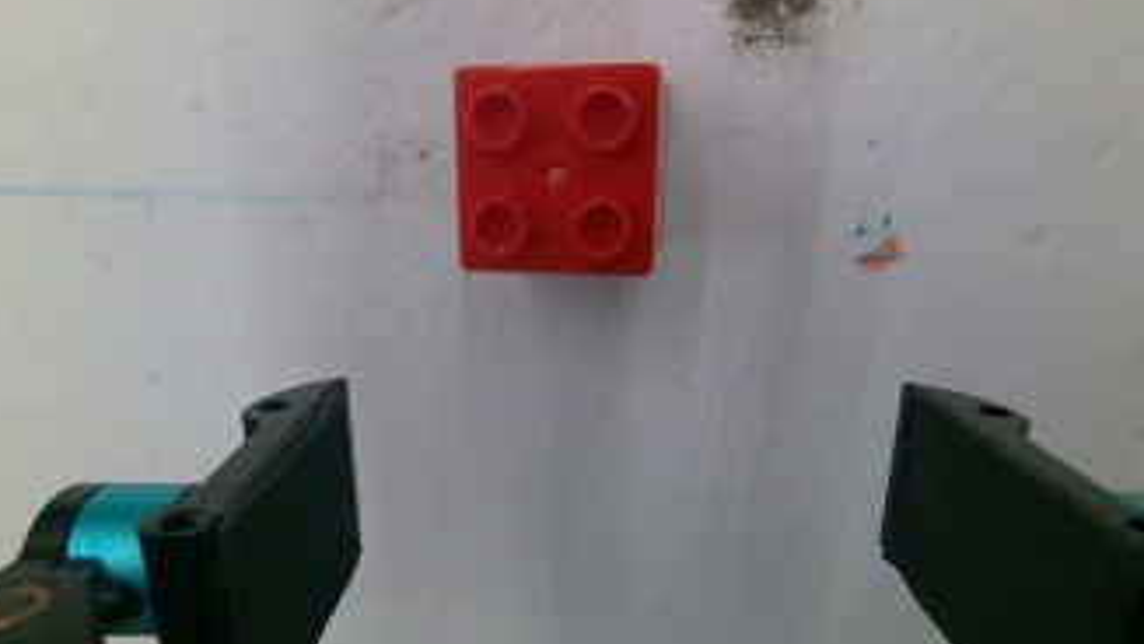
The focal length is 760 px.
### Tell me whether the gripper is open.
Yes, it's open.

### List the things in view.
A red toy brick, two black gripper fingers with teal parts, and a white surface with blue, orange and dark greenish marks.

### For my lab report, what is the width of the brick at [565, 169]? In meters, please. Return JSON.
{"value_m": 0.031}

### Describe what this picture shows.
A red toy brick with four round studs sits on a marked white surface, with the two black fingers of an open gripper at the lower left and right.

